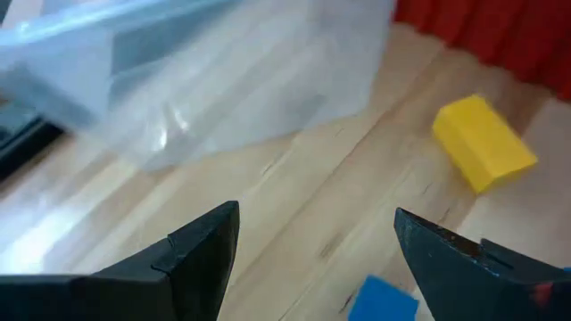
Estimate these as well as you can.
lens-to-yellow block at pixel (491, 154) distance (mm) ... 186
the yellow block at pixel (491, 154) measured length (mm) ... 61
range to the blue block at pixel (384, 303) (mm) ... 158
